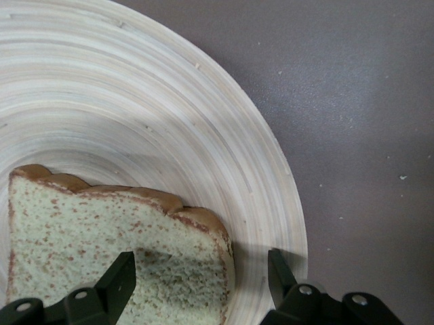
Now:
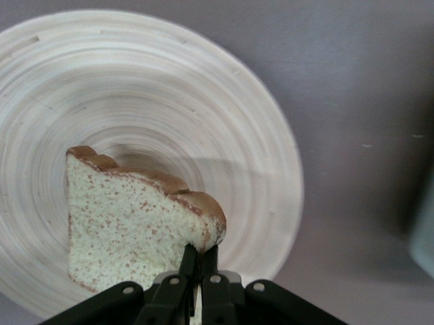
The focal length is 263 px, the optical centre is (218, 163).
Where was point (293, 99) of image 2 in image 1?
[293, 112]
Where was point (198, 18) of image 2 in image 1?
[159, 10]
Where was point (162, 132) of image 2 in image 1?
[109, 158]
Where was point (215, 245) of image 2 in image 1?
on the gripper
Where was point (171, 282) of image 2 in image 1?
on the gripper
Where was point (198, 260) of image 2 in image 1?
on the gripper
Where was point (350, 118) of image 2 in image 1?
[378, 137]
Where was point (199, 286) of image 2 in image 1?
on the gripper
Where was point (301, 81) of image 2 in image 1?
[302, 87]
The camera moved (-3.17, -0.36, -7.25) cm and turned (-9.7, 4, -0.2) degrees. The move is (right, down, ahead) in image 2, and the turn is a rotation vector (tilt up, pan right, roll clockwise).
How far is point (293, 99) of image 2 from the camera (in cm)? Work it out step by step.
Same point in image 1: (293, 112)
Lens distortion: small
Corrected for the turn = (293, 112) rotated by (9.7, -4, 0.2) degrees = (277, 65)
Disparity in y = 65 - 99 = -34 px
Pixels from centre = 65 - 163 = -98 px
Depth = (focal length * move down - pixels from centre * move ahead) / disparity = (263 * (-0.36) - (-98) * (-7.25)) / (-34) = (-94.68 - 710.5) / (-34) = -805.18 / (-34) = 23.7 cm
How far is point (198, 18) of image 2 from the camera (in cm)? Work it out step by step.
Same point in image 1: (159, 10)
Lens distortion: small
Corrected for the turn = (159, 10) rotated by (9.7, -4, 0.2) degrees = (131, -61)
Disparity in y = -61 - 18 = -79 px
Pixels from centre = -61 - 163 = -224 px
Depth = (focal length * move down - pixels from centre * move ahead) / disparity = (263 * (-0.36) - (-224) * (-7.25)) / (-79) = (-94.68 - 1624) / (-79) = -1718.68 / (-79) = 21.8 cm
